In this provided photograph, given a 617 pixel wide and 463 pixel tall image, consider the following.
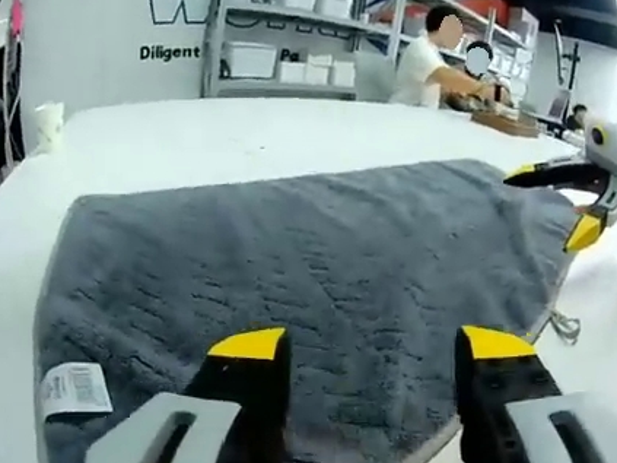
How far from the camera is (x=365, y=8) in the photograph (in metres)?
2.585

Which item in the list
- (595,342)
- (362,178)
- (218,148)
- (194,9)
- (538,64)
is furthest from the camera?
(538,64)

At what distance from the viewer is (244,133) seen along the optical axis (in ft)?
1.955

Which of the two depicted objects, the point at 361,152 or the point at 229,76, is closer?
the point at 361,152

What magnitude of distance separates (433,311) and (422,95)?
1643 mm

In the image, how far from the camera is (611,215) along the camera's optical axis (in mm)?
208

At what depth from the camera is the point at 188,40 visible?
2095 millimetres

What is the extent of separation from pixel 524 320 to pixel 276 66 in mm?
2618

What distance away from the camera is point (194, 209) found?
0.306 m

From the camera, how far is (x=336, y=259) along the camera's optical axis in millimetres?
256

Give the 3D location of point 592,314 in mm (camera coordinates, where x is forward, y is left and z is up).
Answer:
(189, -256, -91)

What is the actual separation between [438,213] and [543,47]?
6.524 m

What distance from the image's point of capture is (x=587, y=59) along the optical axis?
3.129 m

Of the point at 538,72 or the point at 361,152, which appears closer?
the point at 361,152

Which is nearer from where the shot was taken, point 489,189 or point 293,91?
point 489,189

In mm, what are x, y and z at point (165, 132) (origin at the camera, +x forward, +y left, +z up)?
(568, 303, 190)

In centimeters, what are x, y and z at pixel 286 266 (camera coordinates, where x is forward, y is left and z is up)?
(24.3, 1.8, -2.8)

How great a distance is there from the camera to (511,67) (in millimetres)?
3358

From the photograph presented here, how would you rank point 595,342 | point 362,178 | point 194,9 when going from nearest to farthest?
point 595,342, point 362,178, point 194,9

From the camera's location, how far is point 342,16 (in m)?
1.996

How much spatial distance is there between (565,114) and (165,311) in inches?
95.17

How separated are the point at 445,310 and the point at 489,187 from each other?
1.050 feet

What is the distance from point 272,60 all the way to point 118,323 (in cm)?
247.4
